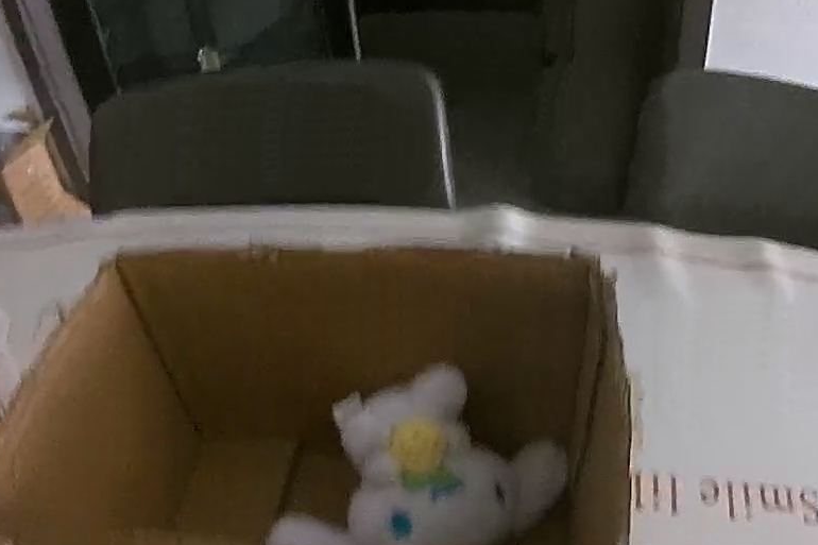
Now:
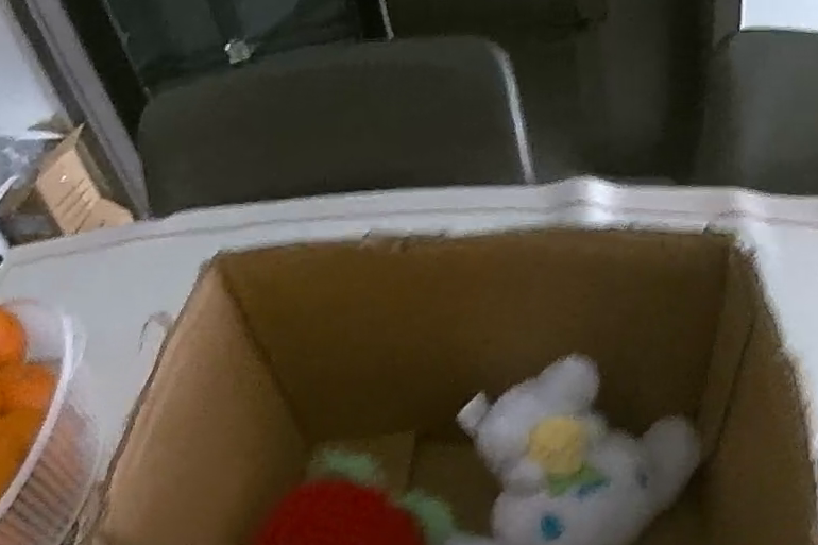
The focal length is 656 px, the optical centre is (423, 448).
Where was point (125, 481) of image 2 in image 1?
[4, 456]
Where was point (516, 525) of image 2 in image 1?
[369, 519]
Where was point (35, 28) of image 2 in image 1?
[18, 17]
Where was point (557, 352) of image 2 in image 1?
[428, 360]
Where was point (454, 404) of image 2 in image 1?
[330, 402]
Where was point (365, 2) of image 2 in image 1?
[337, 21]
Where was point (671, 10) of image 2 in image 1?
[639, 52]
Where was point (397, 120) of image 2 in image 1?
[329, 139]
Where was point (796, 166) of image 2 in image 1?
[721, 207]
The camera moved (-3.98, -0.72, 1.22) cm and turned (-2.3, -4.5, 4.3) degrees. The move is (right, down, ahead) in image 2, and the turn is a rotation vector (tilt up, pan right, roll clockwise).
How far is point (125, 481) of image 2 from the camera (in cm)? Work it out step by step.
In image 1: (4, 456)
Lens distortion: too large to triangulate
Depth ≈ 21.9 cm
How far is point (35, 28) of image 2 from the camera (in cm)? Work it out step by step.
In image 1: (18, 17)
Lens distortion: too large to triangulate
Depth ≈ 111.5 cm
